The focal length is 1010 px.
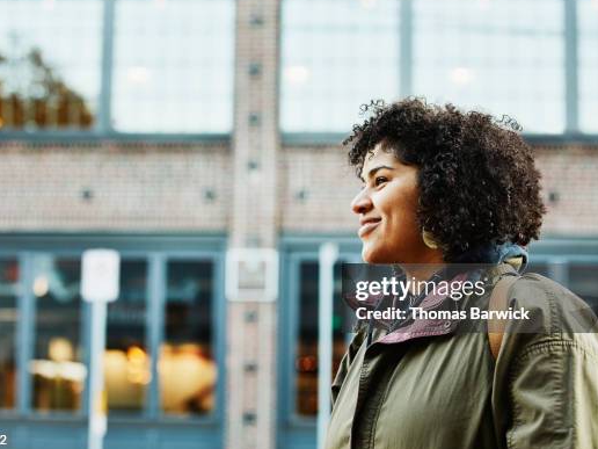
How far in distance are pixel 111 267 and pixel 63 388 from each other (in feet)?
11.2

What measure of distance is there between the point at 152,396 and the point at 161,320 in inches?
36.7

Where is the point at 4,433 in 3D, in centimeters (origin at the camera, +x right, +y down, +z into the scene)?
(-363, 256, 1231)

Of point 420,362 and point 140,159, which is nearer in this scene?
point 420,362

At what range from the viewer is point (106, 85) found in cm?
1289

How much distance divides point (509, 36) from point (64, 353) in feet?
22.6

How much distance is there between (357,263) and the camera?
2191mm

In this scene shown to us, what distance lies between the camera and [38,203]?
12.6m

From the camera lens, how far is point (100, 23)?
1298 cm

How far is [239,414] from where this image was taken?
1223 centimetres

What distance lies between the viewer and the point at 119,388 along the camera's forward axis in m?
12.4

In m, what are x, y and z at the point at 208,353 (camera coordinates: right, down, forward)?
(-1.13, 1.60, 12.46)

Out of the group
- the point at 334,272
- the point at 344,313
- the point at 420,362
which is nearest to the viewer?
the point at 420,362

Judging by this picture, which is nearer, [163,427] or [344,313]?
[344,313]

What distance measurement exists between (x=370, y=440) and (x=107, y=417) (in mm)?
10975

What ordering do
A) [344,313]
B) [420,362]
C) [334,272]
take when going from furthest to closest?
[334,272], [344,313], [420,362]

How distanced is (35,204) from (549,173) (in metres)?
6.41

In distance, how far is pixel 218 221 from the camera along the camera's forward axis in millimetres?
12513

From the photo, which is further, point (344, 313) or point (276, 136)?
point (276, 136)

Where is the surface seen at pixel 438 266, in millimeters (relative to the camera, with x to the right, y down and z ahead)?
(291, 87, 2101)

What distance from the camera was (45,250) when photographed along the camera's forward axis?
12.7 meters

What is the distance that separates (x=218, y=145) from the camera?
12.6 metres

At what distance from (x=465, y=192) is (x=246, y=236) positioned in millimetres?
10380
